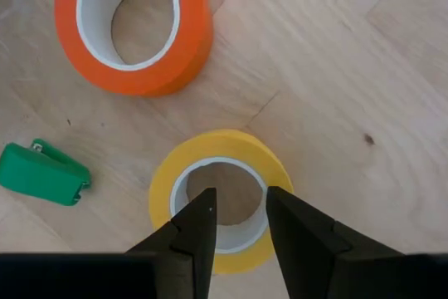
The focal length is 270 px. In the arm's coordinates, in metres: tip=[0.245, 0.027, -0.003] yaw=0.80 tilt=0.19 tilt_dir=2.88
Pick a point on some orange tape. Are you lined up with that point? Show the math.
Orange tape: pixel (136, 41)
Going straight down, the gripper lands at: (241, 190)
Error right in the picture ≈ -0.043 m
Error up in the picture ≈ 0.061 m
Picture right, in the arm's axes = (cos(yaw), sin(yaw)) = (cos(0.80), sin(0.80)) = (0.697, 0.717)
Picture up, in the arm's axes = (-sin(yaw), cos(yaw)) = (-0.717, 0.697)
Move = error right · picture right + error up · picture up = -0.043 · (0.697, 0.717) + 0.061 · (-0.717, 0.697) = (-0.074, 0.012) m
New position = tip + move = (0.245, 0.027) + (-0.074, 0.012) = (0.171, 0.039) m
Distance to move = √((-0.074)² + 0.012²) = 0.075 m
Lined up (within 0.02 m)? 0.075 ≥ 0.02, so no
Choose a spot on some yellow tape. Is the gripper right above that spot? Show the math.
Yellow tape: pixel (173, 179)
Going straight down, the gripper lands at: (241, 190)
Error right in the picture ≈ -0.025 m
Error up in the picture ≈ 0.010 m
Picture right, in the arm's axes = (cos(yaw), sin(yaw)) = (cos(0.80), sin(0.80)) = (0.697, 0.717)
Picture up, in the arm's axes = (-sin(yaw), cos(yaw)) = (-0.717, 0.697)
Move = error right · picture right + error up · picture up = -0.025 · (0.697, 0.717) + 0.010 · (-0.717, 0.697) = (-0.025, -0.011) m
New position = tip + move = (0.245, 0.027) + (-0.025, -0.011) = (0.220, 0.016) m
Distance to move = √((-0.025)² + (-0.011)²) = 0.027 m
Lined up (within 0.02 m)? 0.027 ≥ 0.02, so no
